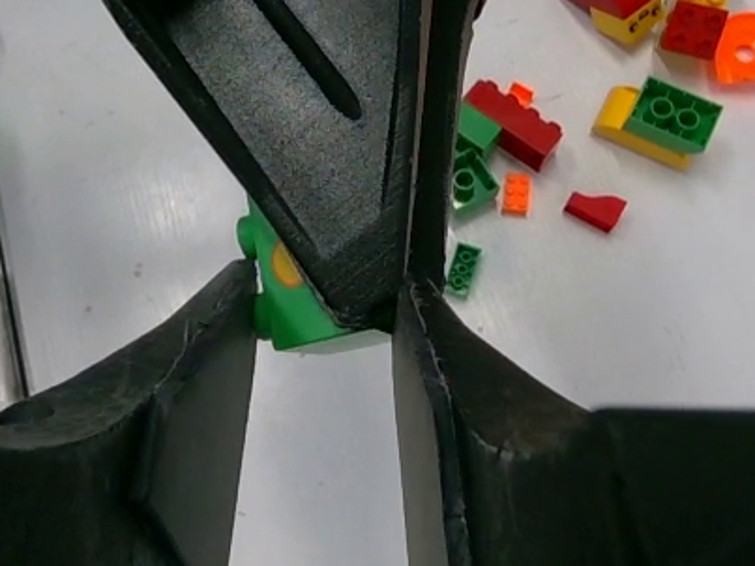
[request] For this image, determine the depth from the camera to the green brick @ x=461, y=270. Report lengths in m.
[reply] Roughly 0.46 m.
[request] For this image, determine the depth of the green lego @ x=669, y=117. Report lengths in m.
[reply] Roughly 0.45 m.
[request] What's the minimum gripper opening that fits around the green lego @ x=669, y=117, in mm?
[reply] 47 mm or so.
